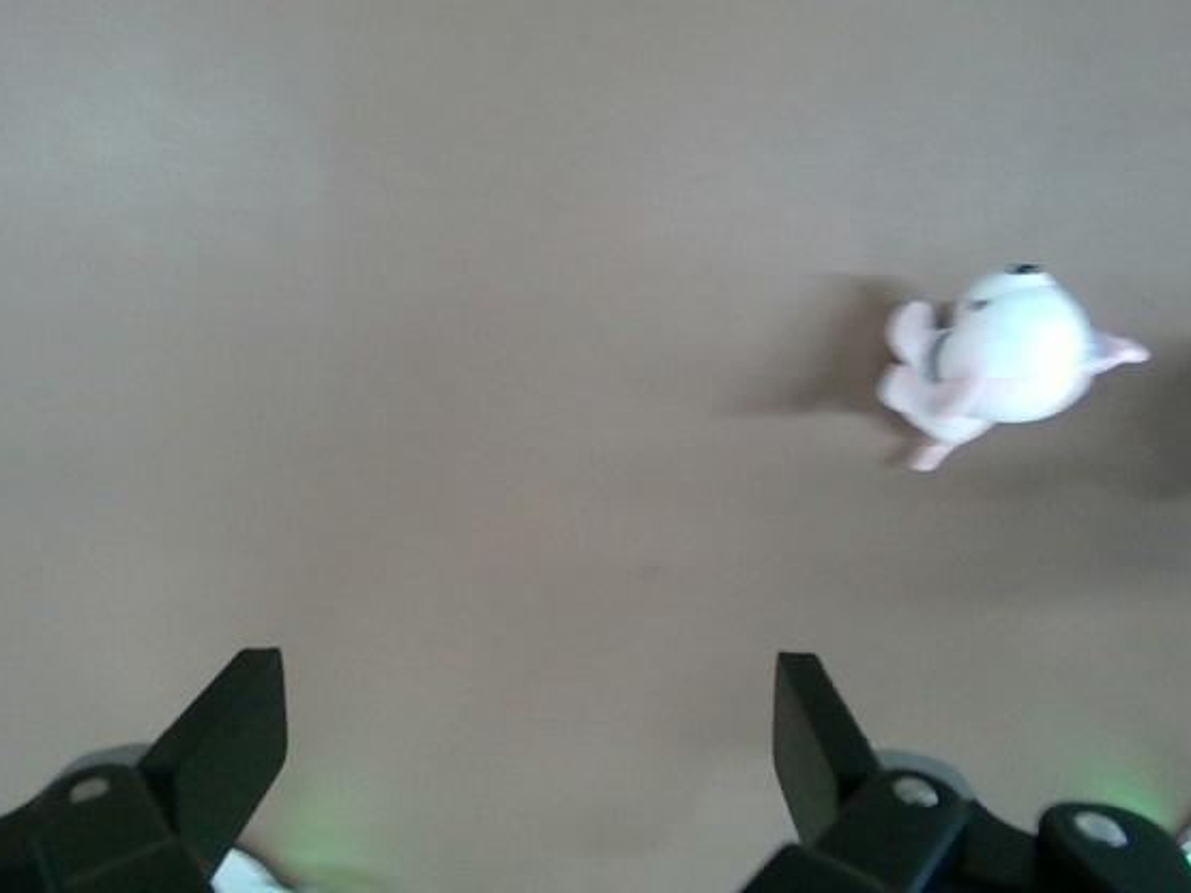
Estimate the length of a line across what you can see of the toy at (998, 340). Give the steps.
Real size: about 10.5 cm
Edges: (973, 286), (1034, 418)
Apparent size = sqrt((1034 - 973)^2 + (418 - 286)^2) = 145 px
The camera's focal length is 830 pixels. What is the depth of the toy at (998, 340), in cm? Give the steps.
Distance = focal length * real size / apparent size = 830 * 10.5 / 145 = 60.1 cm
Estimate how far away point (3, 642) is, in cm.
66.1
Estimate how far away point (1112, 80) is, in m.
0.71
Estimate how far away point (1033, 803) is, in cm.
84.0
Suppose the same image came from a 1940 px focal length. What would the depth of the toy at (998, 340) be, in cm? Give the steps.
Distance = focal length * real size / apparent size = 1940 * 10.5 / 145 = 140.5 cm
